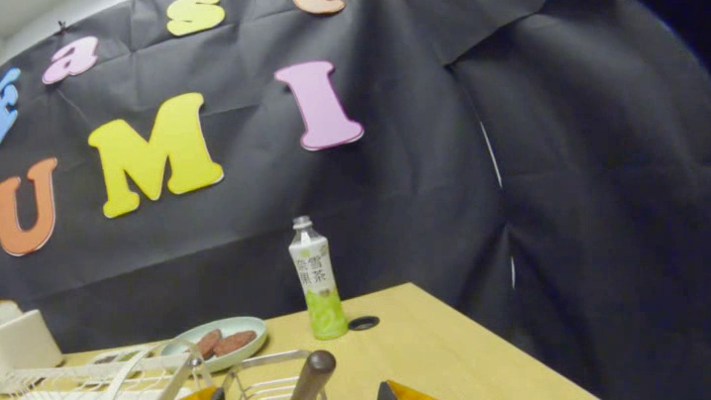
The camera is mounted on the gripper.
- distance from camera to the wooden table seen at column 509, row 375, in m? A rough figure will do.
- about 0.24 meters
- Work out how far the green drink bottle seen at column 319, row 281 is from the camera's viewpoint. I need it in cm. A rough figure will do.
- about 44 centimeters
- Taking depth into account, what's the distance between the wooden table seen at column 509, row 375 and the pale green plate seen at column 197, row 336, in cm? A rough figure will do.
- about 55 centimeters
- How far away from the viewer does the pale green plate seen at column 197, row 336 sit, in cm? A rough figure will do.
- about 51 centimeters
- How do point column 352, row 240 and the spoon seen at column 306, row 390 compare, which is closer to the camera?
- the spoon seen at column 306, row 390
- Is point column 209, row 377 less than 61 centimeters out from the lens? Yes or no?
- yes
